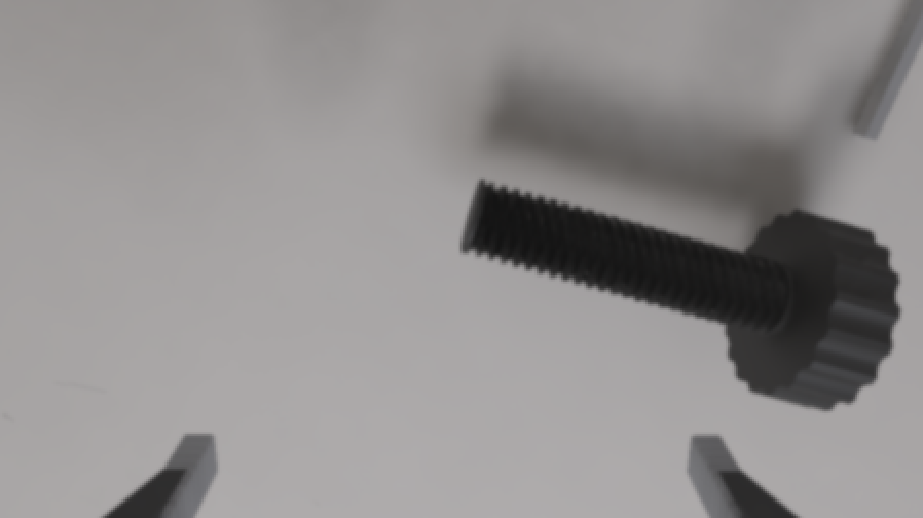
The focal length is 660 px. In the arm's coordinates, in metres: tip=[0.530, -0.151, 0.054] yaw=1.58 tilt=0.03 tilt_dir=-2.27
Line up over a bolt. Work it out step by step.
Bolt: at (788, 301)
Spot straight below the gripper: (458, 315)
Gap right in the image ≈ 0.080 m
Gap up in the image ≈ 0.020 m
Image right, in the arm's axes = (cos(yaw), sin(yaw)) = (cos(1.58), sin(1.58)) = (-0.009, 1.000)
Image up, in the arm's axes = (-sin(yaw), cos(yaw)) = (-1.000, -0.009)
Move = gap right · image right + gap up · image up = 0.080 · (-0.009, 1.000) + 0.020 · (-1.000, -0.009) = (-0.021, 0.080) m
New position = tip + move = (0.530, -0.151) + (-0.021, 0.080) = (0.509, -0.071) m
Distance to move = √((-0.021)² + 0.080²) = 0.083 m
Lined up already (within 0.02 m)? 0.083 ≥ 0.02, so no
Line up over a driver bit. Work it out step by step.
Driver bit: at (919, 15)
Spot straight below the gripper: (458, 315)
Gap right in the image ≈ 0.117 m
Gap up in the image ≈ 0.087 m
Image right, in the arm's axes = (cos(yaw), sin(yaw)) = (cos(1.58), sin(1.58)) = (-0.009, 1.000)
Image up, in the arm's axes = (-sin(yaw), cos(yaw)) = (-1.000, -0.009)
Move = gap right · image right + gap up · image up = 0.117 · (-0.009, 1.000) + 0.087 · (-1.000, -0.009) = (-0.088, 0.116) m
New position = tip + move = (0.530, -0.151) + (-0.088, 0.116) = (0.442, -0.035) m
Distance to move = √((-0.088)² + 0.116²) = 0.146 m
Lined up already (within 0.02 m)? 0.146 ≥ 0.02, so no
